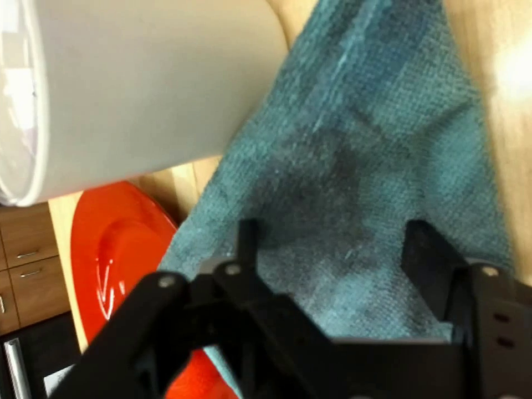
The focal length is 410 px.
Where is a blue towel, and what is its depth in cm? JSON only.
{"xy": [341, 150], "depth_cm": 15.2}
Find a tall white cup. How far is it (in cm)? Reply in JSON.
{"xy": [147, 82], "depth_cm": 13.4}
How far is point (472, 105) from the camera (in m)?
0.133
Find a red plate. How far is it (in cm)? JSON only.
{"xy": [117, 244], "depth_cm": 36.7}
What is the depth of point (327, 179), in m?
0.158
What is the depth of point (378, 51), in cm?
13.4
